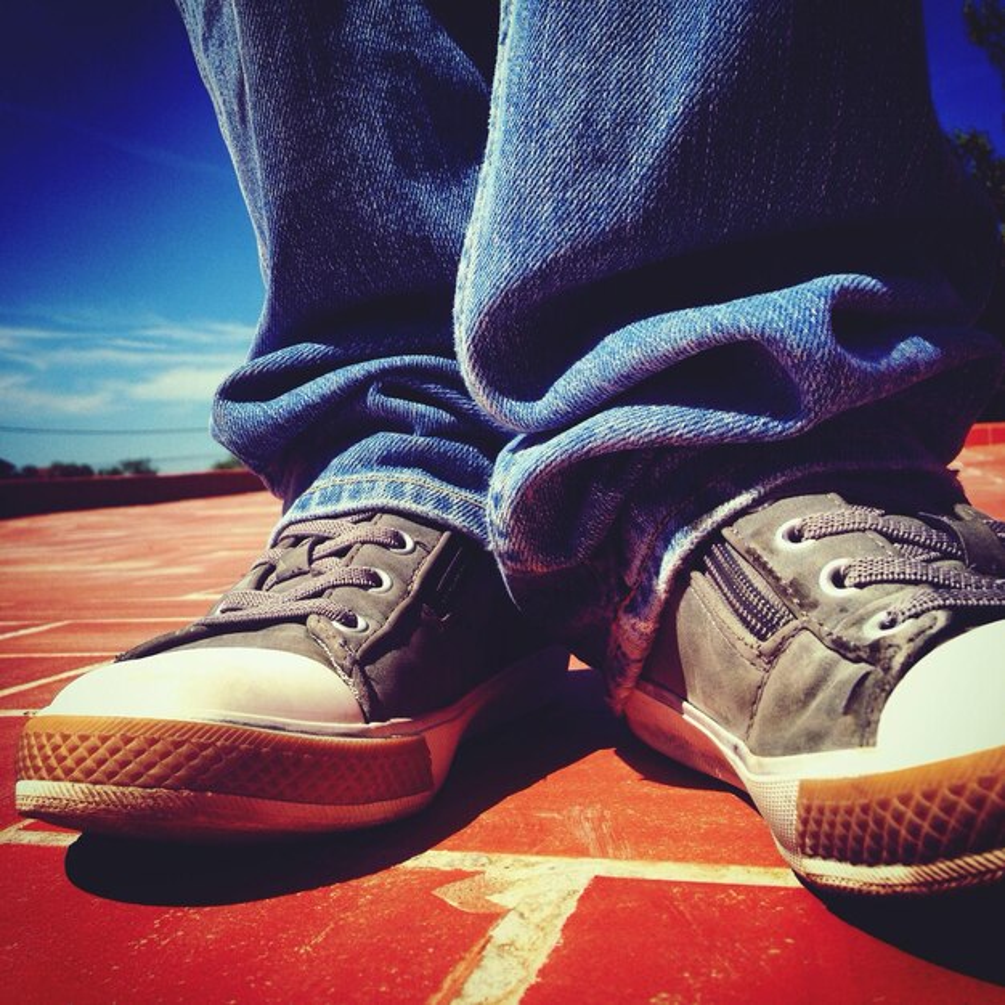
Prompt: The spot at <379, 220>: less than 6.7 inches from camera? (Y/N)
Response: N.

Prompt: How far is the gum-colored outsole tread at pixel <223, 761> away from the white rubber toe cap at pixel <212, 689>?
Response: 0.6 inches.

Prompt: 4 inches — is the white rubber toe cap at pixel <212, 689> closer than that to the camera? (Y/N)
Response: N.

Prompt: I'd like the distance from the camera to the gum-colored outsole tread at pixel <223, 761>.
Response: 8.8 inches.

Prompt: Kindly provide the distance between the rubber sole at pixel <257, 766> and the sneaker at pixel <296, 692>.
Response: 0.8 inches.

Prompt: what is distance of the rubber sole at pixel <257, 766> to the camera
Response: 8.9 inches.

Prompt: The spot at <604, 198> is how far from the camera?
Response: 9.9 inches.

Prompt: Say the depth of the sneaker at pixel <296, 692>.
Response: 9.4 inches.

